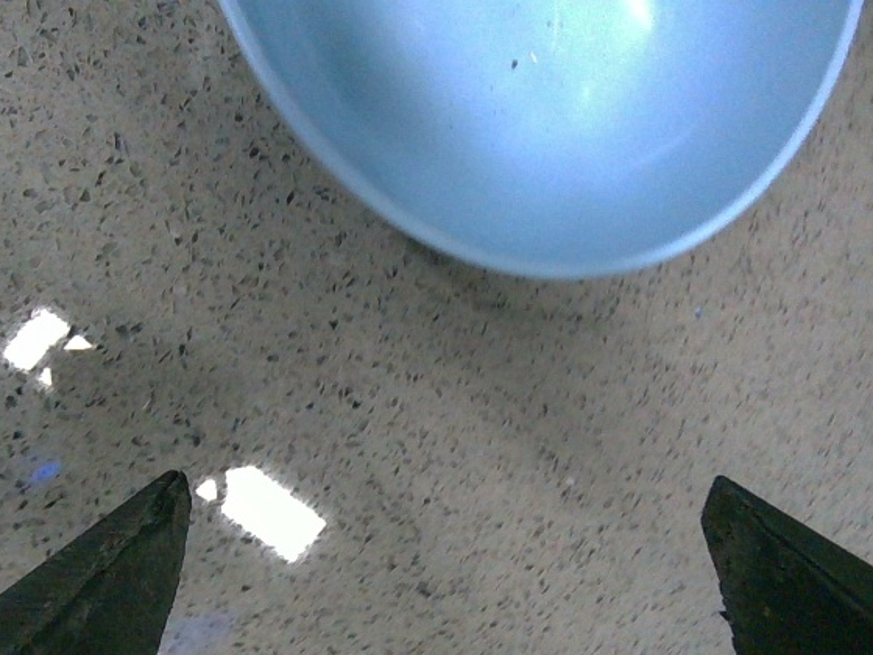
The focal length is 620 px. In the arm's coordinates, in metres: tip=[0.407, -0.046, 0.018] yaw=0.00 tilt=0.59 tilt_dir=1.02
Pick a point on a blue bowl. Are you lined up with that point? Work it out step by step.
Blue bowl: pixel (549, 139)
Going straight down, the gripper lands at: (331, 443)
Offset right in the image ≈ 0.053 m
Offset up in the image ≈ 0.083 m
Image right, in the arm's axes = (cos(yaw), sin(yaw)) = (cos(0.00), sin(0.00)) = (1.000, 0.000)
Image up, in the arm's axes = (-sin(yaw), cos(yaw)) = (0.000, 1.000)
Move = offset right × image right + offset up × image up = 0.053 × (1.000, 0.000) + 0.083 × (0.000, 1.000) = (0.053, 0.083) m
Target = tip + move = (0.407, -0.046) + (0.053, 0.083) = (0.460, 0.037) m
Distance to move = √(0.053² + 0.083²) = 0.098 m
Lined up (within 0.02 m)? 0.098 ≥ 0.02, so no
